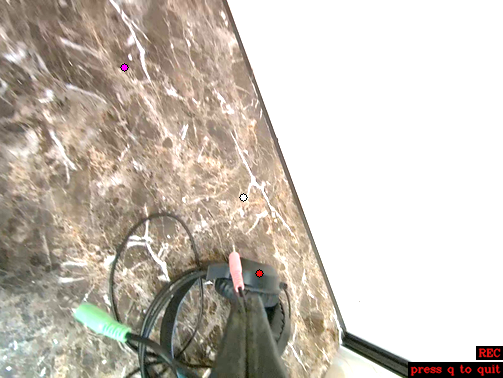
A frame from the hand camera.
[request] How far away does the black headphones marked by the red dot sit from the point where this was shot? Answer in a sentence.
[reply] Along the camera's viewing axis, the black headphones marked by the red dot is 0.305 meters out.
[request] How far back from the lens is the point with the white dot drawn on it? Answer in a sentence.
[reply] The point with the white dot drawn on it sits 0.409 meters from the camera.
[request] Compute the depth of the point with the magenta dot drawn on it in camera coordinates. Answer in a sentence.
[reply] Relative to the camera, the point with the magenta dot drawn on it sits at a depth of 0.292 meters.
